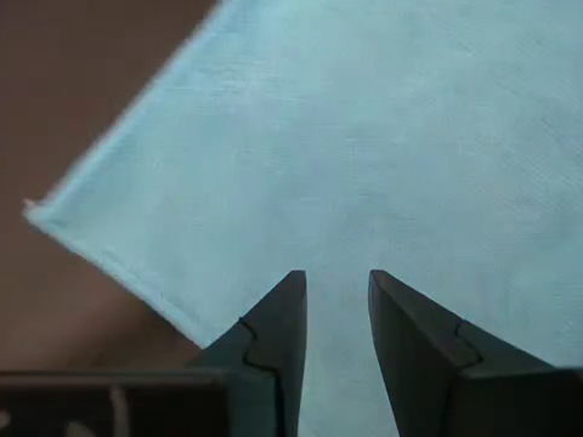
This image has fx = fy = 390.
Depth reading at the point at (179, 179)?
(A) 6.6 centimeters
(B) 13.0 centimeters
Answer: (B) 13.0 centimeters
Any idea how far the point at (345, 187) is from the point at (119, 33)?
(A) 15.3 centimeters
(B) 44.6 centimeters
(C) 9.0 centimeters
(D) 26.1 centimeters
Answer: (C) 9.0 centimeters
Camera distance of the point at (119, 33)?
(A) 13.0 centimeters
(B) 136.6 centimeters
(C) 28.5 centimeters
(D) 62.4 centimeters
Answer: (A) 13.0 centimeters
In three-dimensional space, how far apart are the point at (560, 321) and the point at (532, 206)?
(A) 0.8 centimeters
(B) 3.7 centimeters
(C) 1.7 centimeters
Answer: (B) 3.7 centimeters
Say the depth of the point at (369, 232).
(A) 19.1 centimeters
(B) 42.8 centimeters
(C) 12.8 centimeters
(D) 28.6 centimeters
Answer: (C) 12.8 centimeters
Are the camera and the point at (332, 216) separated by more than 9.3 centimeters?
(A) Yes
(B) No
Answer: (A) Yes
Quick one: depth of the point at (560, 321)?
(A) 11.9 centimeters
(B) 5.9 centimeters
Answer: (A) 11.9 centimeters
How far into the scene is the point at (345, 187), counting from the camera?
(A) 12.7 centimeters
(B) 19.4 centimeters
(C) 8.3 centimeters
(D) 5.5 centimeters
Answer: (A) 12.7 centimeters
